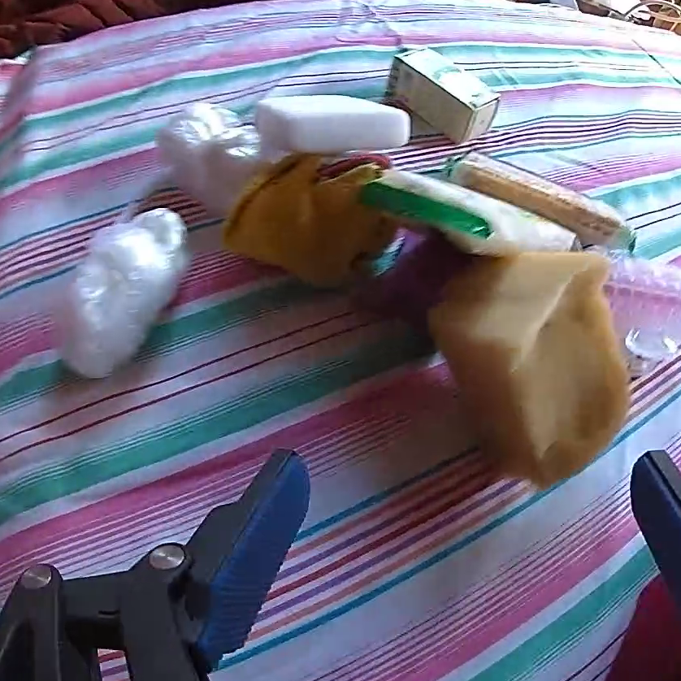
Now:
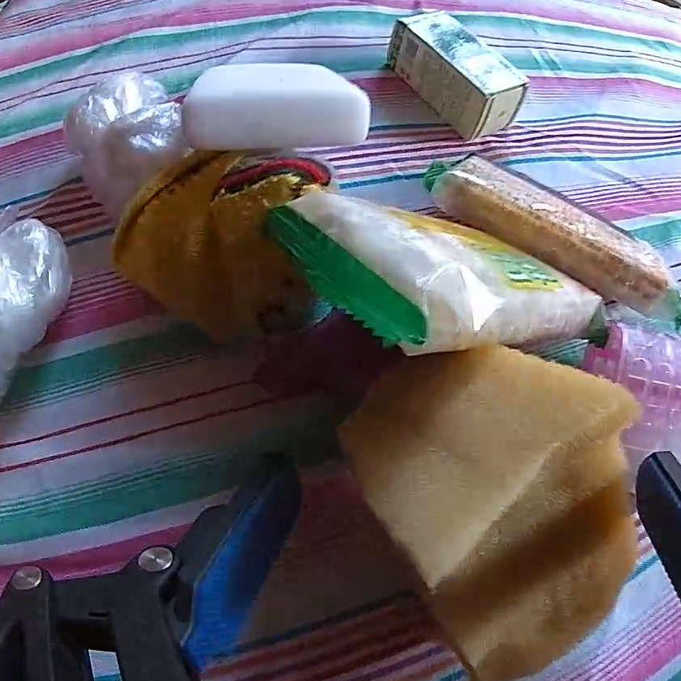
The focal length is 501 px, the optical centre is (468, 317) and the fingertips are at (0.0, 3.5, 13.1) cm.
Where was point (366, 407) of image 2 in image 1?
[443, 299]
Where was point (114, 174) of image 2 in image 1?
[213, 178]
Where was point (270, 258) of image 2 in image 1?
[364, 218]
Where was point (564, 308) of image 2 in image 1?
[554, 237]
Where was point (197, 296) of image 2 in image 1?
[305, 253]
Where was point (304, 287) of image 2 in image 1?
[390, 235]
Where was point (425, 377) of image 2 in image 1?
[480, 272]
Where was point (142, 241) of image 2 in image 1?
[254, 221]
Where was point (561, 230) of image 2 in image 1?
[541, 194]
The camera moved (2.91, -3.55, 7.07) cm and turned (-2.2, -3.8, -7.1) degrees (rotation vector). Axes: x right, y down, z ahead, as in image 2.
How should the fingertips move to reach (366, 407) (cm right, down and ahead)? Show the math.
Match in image 1: (443, 299)
Lens distortion: small
Without the rotation = (443, 299) rotated by (2.2, 3.8, 7.1) degrees = (480, 279)
Parallax in y = 279 − 407 = -128 px
Pixels from centre = 279 − 317 = -38 px
Depth = (focal length × move down − pixels from centre × move ahead) ÷ parallax = (501 × (-3.55) − (-38) × 7.07) ÷ (-128) = (-1778.55 − (-268.66)) ÷ (-128) = -1509.89 ÷ (-128) = 11.8 cm
Right of the camera = (x − centre x) × depth ÷ focal length = (366 − 468) × 11.8 ÷ 501 = -2.4 cm
Down from the camera = (y − centre y) × depth ÷ focal length = (407 − 317) × 11.8 ÷ 501 = 2.1 cm
Offset = (right, down, depth) − fingertips = (-2.4, 2.1, 11.8) − (0.0, 3.5, 13.1) = (-2.4, -1.4, -1.3) cm
Is that point where the fingertips would close? maybe
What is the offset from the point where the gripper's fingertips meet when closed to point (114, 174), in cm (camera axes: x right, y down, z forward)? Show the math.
Match in image 1: (213, 178)
Lens distortion: too large to triangulate
Estimated depth ≈ 13.7 cm
Right of the camera ≈ -12.3 cm
Down from the camera ≈ -5.0 cm
Offset = (right, down, depth) − fingertips = (-12.3, -5.0, 13.7) − (0.0, 3.5, 13.1) = (-12.3, -8.5, 0.6) cm
Is that point where the fingertips would close? no
